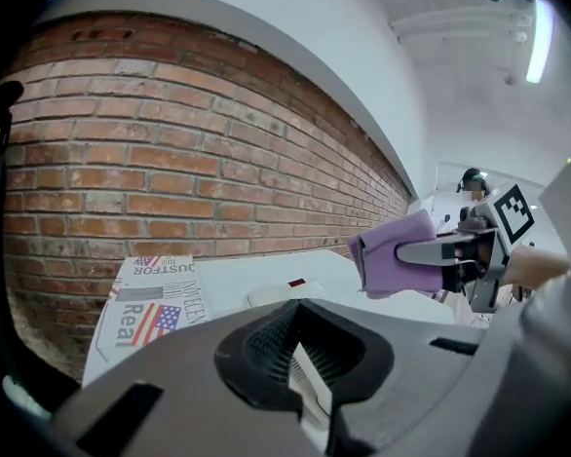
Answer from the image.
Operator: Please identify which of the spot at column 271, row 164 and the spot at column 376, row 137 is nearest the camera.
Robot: The spot at column 271, row 164
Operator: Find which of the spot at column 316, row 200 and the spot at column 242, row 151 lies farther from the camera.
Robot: The spot at column 316, row 200
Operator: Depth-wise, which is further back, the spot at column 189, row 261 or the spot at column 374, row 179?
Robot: The spot at column 374, row 179
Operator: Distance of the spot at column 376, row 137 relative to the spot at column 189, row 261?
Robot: Approximately 104.0 centimeters
